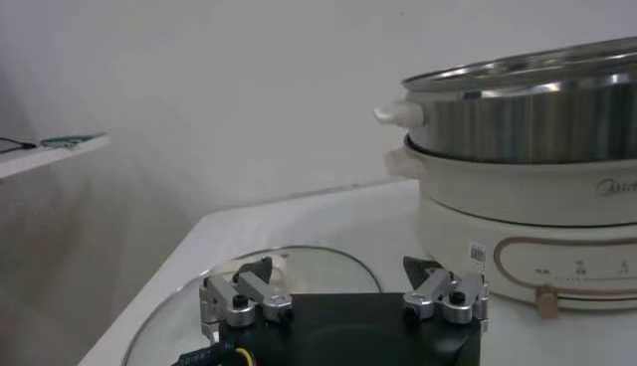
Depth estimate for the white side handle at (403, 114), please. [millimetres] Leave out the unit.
339
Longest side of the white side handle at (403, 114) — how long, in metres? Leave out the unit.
0.052
